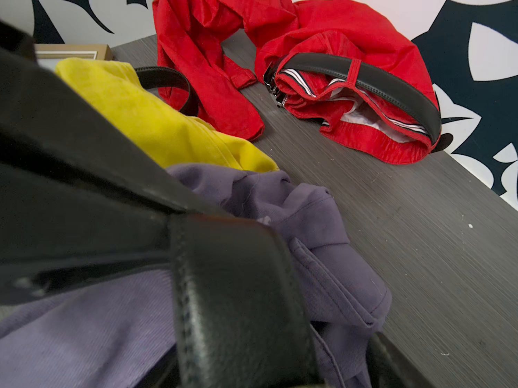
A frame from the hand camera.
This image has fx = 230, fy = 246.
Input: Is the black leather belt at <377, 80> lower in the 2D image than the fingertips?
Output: No.
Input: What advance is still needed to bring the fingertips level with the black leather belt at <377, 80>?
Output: The black leather belt at <377, 80>: 0.293 meters.
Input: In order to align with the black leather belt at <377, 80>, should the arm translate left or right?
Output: Right, as far as I can tell.
